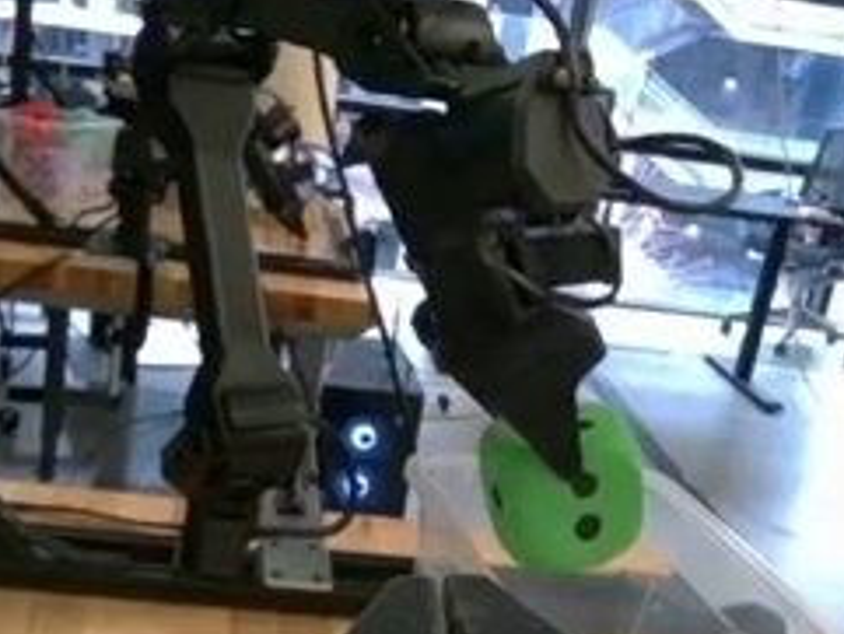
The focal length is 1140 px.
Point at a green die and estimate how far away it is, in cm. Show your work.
Location: (565, 527)
Edge pixels: (488, 509), (642, 476)
Apparent size = √((642 − 488)² + (509 − 476)²) = 157 px
Real size ≈ 9.2 cm
Distance = focal length × real size / apparent size = 1140 × 9.2 / 157 = 66.8 cm
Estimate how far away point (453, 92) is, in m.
0.575
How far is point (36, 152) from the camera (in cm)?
205.5
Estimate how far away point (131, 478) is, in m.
2.777
